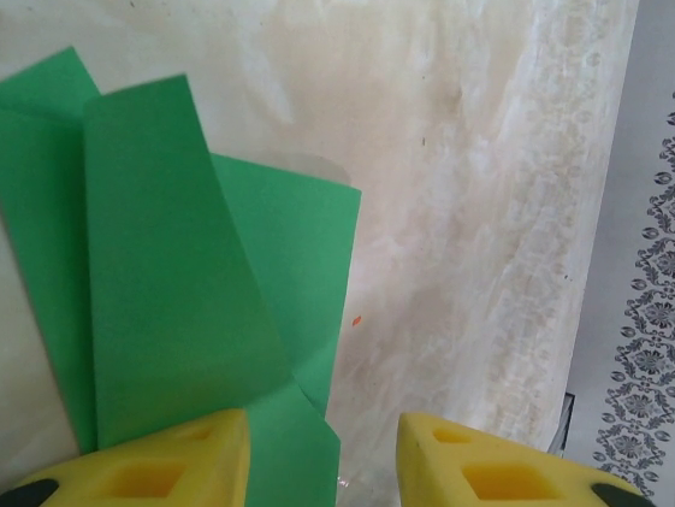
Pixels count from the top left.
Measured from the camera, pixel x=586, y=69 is 30.6 cm away.
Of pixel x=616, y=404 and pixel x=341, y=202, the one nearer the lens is pixel x=341, y=202.
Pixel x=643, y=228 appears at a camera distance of 51.7 cm.
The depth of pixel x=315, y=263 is 10.7 cm.
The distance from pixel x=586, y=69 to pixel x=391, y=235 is 24.6 cm.
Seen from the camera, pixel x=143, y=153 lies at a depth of 6.7 cm.
